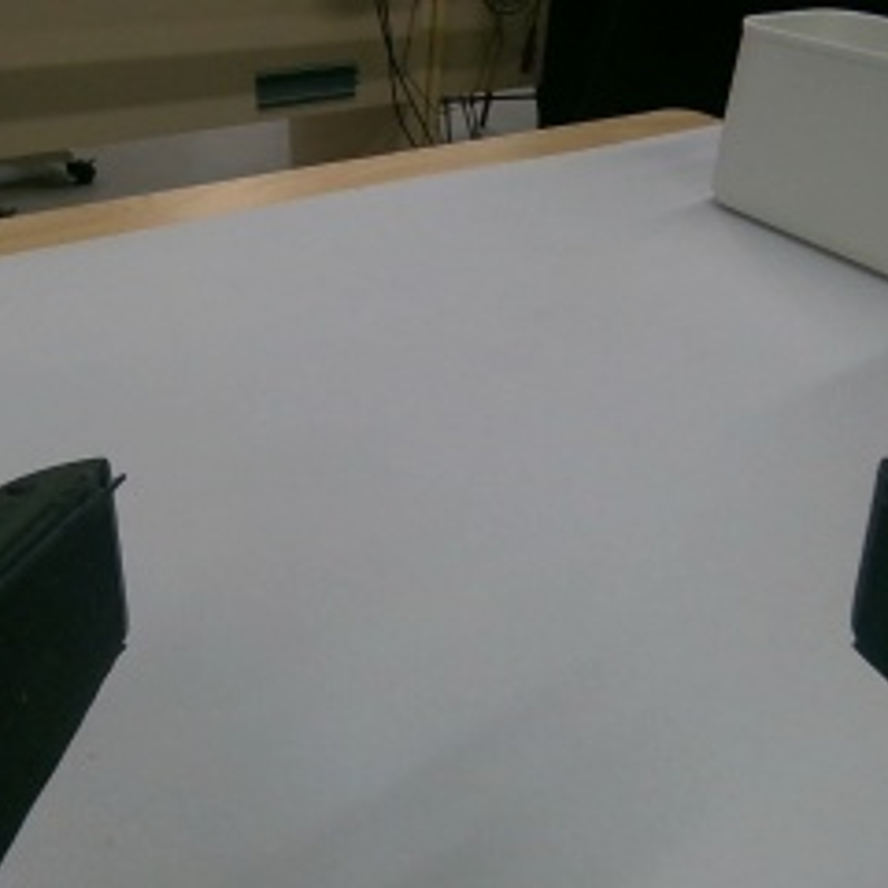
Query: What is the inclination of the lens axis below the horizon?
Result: 38 deg.
